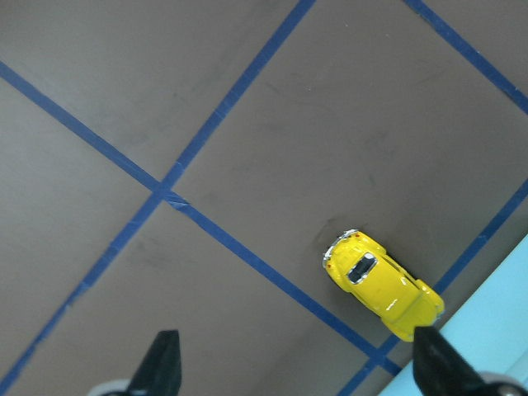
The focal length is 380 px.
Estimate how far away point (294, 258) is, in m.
0.324
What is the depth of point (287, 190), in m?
0.314
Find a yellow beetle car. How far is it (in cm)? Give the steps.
Pixel: (356, 261)
Edge pixels: (364, 305), (398, 264)
Apparent size = sqrt((398 - 364)^2 + (305 - 264)^2) = 53 px
True size: about 4.1 cm
Distance = focal length * true size / apparent size = 380 * 4.1 / 53 = 29.4 cm
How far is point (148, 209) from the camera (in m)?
0.314
